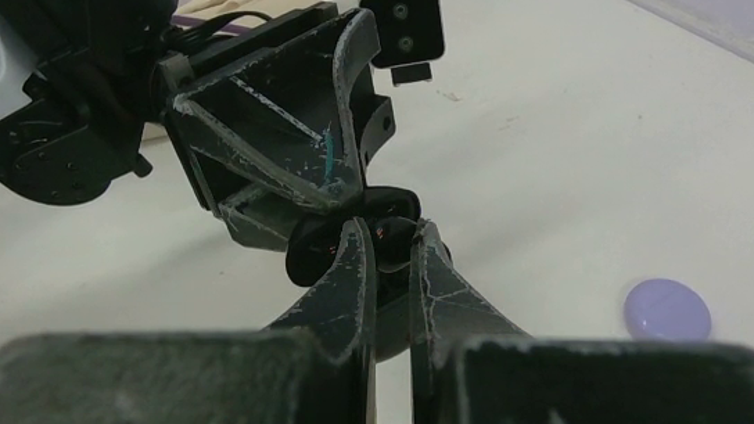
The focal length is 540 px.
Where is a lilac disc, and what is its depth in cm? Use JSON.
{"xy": [661, 311], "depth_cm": 32.7}
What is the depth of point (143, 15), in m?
0.253
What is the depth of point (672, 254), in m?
0.376
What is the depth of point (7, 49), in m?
0.238
